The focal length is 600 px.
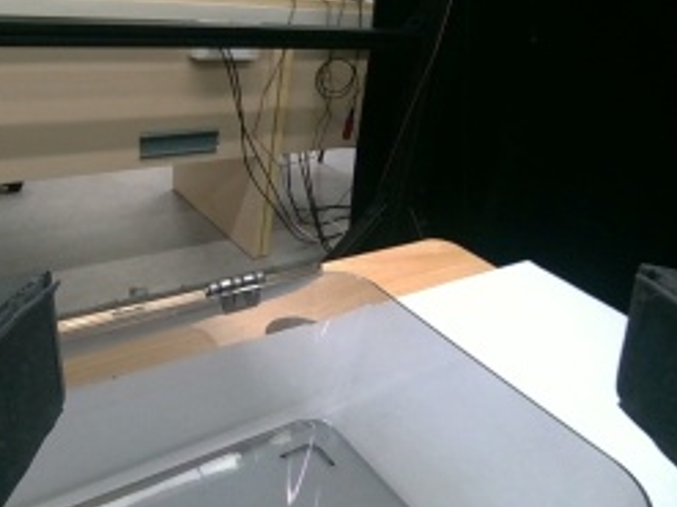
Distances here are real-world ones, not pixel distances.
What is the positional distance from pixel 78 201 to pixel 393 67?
119.2 centimetres

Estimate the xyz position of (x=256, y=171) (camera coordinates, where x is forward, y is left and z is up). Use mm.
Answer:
(1658, 234, 232)

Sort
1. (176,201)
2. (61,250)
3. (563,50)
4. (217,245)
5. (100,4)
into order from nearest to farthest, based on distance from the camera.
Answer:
(100,4) < (563,50) < (61,250) < (217,245) < (176,201)

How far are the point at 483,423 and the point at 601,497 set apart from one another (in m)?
0.05

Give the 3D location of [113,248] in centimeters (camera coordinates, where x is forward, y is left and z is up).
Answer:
(171.1, 67.1, 1.7)

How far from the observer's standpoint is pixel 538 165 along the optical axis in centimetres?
140.2

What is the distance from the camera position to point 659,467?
36.0 cm

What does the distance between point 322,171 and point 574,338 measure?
71.62 inches

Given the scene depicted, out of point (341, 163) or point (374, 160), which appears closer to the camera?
point (374, 160)

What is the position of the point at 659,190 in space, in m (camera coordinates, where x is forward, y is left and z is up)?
(1.201, -0.609, 0.121)

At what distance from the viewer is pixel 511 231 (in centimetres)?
149.2

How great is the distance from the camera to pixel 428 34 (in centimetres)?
131.0

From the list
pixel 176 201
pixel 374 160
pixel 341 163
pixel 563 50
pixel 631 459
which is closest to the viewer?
pixel 631 459

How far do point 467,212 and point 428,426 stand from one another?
1.35 metres

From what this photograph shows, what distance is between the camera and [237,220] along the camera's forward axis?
1824mm

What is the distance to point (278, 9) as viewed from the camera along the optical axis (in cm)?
140.5

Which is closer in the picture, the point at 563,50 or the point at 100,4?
the point at 100,4

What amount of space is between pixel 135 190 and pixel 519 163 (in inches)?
52.79

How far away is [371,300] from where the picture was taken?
0.29 meters

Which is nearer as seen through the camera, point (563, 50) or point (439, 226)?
point (563, 50)

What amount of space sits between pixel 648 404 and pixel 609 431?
325 millimetres

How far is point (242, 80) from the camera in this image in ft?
4.79

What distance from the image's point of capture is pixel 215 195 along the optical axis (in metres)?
1.90
